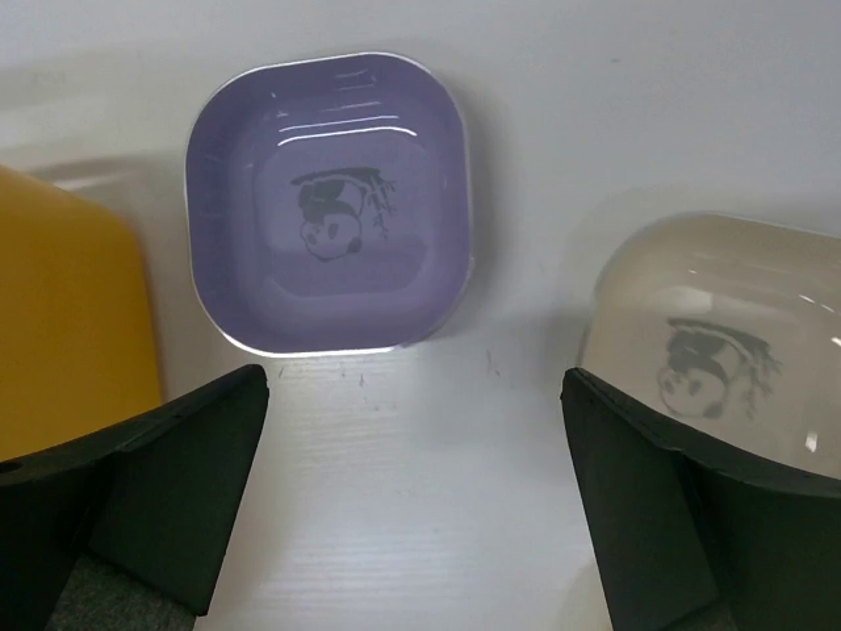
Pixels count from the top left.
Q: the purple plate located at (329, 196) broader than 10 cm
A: yes
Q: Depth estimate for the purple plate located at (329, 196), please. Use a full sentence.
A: The camera sees the purple plate located at (329, 196) at a depth of 28.4 cm.
